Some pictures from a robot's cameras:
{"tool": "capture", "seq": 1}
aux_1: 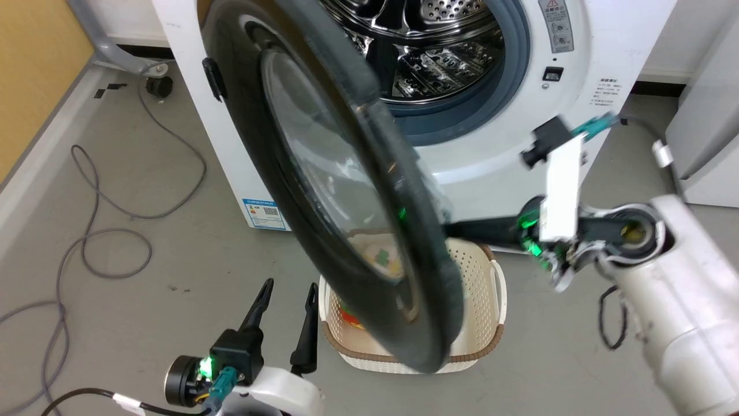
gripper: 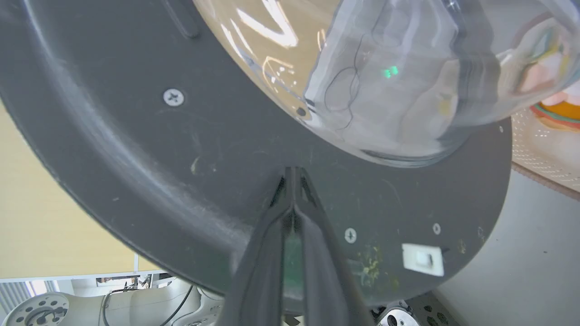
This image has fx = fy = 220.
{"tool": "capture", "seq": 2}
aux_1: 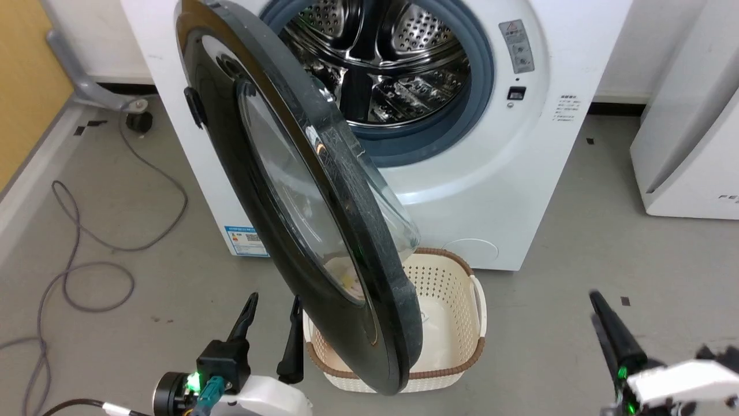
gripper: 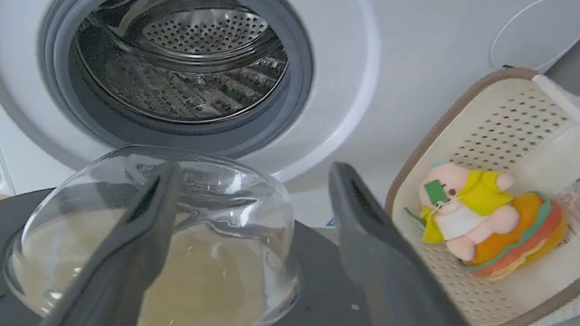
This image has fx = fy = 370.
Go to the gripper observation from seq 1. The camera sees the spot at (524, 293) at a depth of 15.3 in.
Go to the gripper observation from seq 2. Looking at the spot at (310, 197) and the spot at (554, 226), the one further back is the spot at (310, 197).
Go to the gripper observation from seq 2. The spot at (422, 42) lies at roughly 17.6 in from the camera.
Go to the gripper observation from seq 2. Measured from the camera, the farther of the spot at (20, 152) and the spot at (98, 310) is the spot at (20, 152).
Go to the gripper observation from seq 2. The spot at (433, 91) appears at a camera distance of 20.2 in.
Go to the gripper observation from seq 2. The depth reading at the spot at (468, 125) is 19.9 in.
